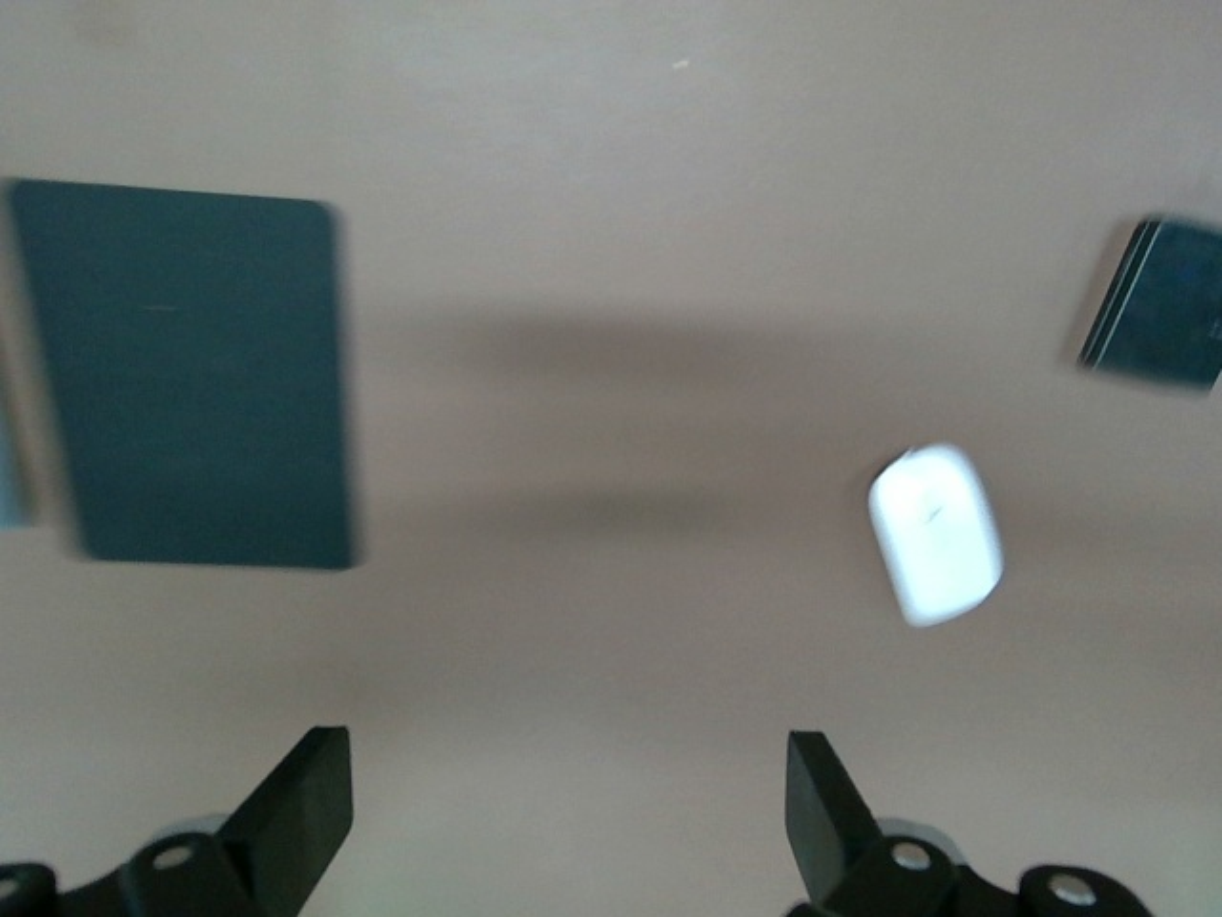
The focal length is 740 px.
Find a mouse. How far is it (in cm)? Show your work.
Position in the image: (936, 537)
Edge pixels: (880, 551), (991, 514)
Span in the image = sqrt((991 - 880)^2 + (551 - 514)^2) = 117 px
Physical span ≈ 6.8 cm
Depth = focal length * physical span / span in the image = 740 * 6.8 / 117 = 43.0 cm
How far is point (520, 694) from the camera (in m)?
0.479
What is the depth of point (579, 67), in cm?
35.3
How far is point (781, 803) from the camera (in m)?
0.523
